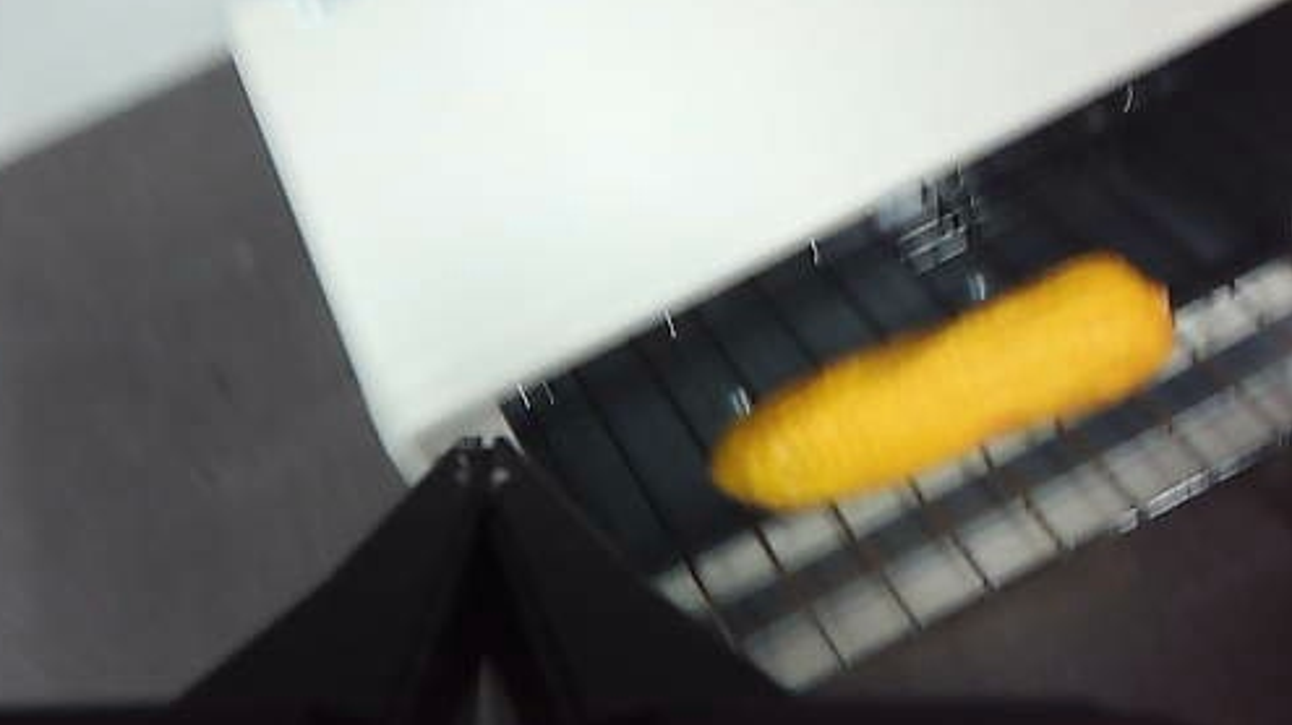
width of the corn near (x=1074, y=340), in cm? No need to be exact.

Around 4 centimeters, I'd say.

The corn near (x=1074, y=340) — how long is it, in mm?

Estimated 144 millimeters.

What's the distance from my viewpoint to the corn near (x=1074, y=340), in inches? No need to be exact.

Depth: 14 inches.

